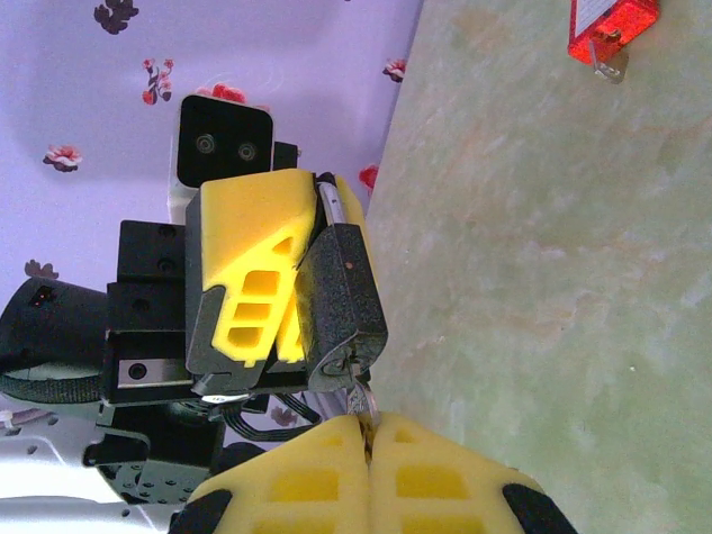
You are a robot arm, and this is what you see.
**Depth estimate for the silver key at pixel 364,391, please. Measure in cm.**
9.4

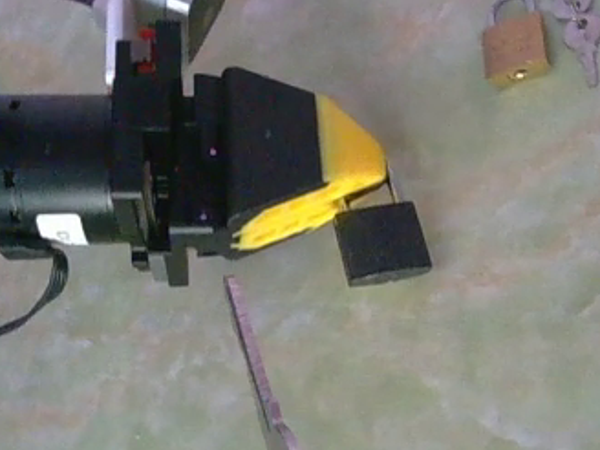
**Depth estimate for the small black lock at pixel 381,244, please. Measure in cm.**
26.9

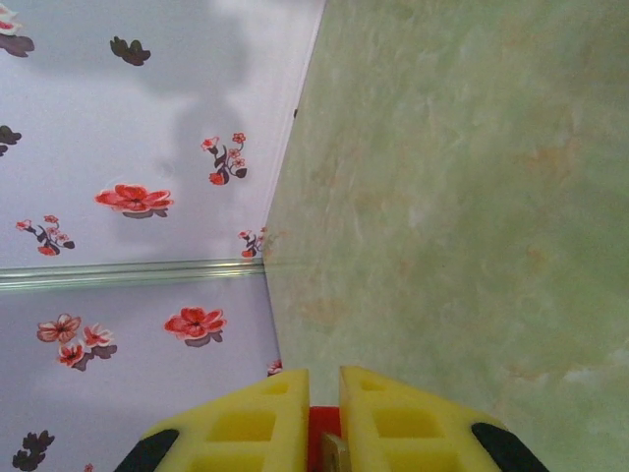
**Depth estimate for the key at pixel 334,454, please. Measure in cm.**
8.0

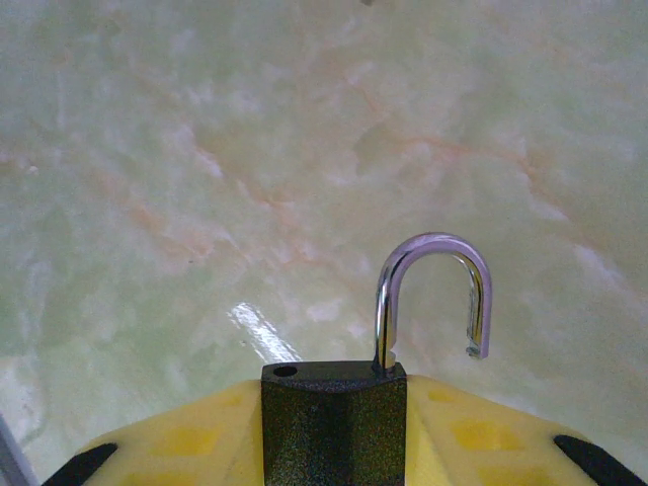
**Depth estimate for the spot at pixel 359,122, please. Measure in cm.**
15.2

